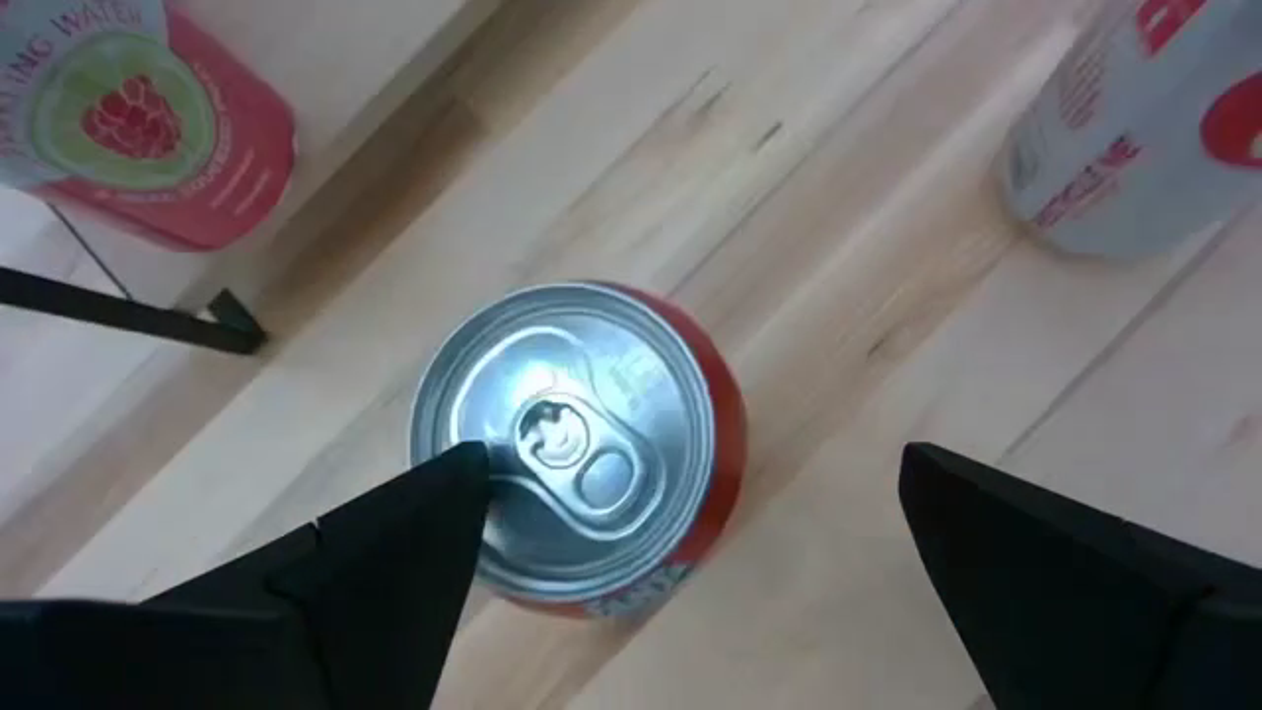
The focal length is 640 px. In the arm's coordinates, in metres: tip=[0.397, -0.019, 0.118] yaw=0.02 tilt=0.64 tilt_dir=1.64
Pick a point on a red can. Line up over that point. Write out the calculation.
Red can: pixel (562, 423)
Spot straight below the gripper: (696, 473)
Gap right in the picture ≈ -0.022 m
Gap up in the picture ≈ 0.007 m
Picture right, in the arm's axes = (cos(yaw), sin(yaw)) = (cos(0.02), sin(0.02)) = (1.000, 0.020)
Picture up, in the arm's axes = (-sin(yaw), cos(yaw)) = (-0.020, 1.000)
Move = gap right × picture right + gap up × picture up = -0.022 × (1.000, 0.020) + 0.007 × (-0.020, 1.000) = (-0.022, 0.007) m
Goal = tip + move = (0.397, -0.019) + (-0.022, 0.007) = (0.375, -0.012) m
Length of the move = √((-0.022)² + 0.007²) = 0.023 m
Lined up before moving (within 0.02 m)? 0.023 ≥ 0.02, so no
